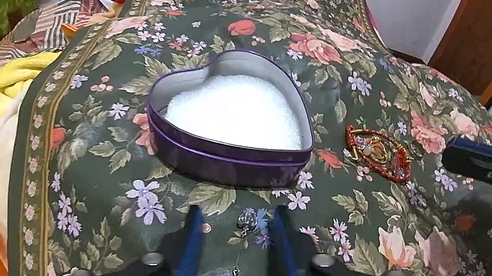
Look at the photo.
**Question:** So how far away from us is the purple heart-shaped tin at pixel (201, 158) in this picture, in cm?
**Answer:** I'd say 13 cm.

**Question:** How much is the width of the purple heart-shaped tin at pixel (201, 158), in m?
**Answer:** My estimate is 0.09 m.

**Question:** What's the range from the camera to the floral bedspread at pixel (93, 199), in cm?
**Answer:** Approximately 12 cm.

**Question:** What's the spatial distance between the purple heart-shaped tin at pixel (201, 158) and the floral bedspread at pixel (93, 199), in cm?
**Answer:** Straight line: 7 cm.

